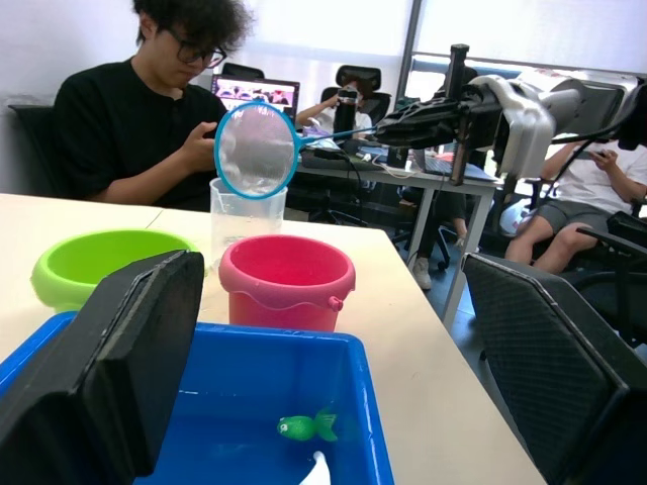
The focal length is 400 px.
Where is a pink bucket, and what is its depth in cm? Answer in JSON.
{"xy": [264, 263], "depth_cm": 38.1}
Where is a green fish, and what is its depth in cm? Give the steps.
Pixel: (301, 428)
Edges: (277, 426), (332, 426)
Apparent size = 332 − 277 = 55 px
Real size ≈ 3.5 cm
Distance from the camera = focal length × real size / apparent size = 400 × 3.5 / 55 = 25.5 cm
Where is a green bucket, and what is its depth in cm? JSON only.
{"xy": [82, 258], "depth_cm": 33.9}
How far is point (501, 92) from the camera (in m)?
0.333
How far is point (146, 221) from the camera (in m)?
0.629
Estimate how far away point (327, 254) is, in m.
0.366
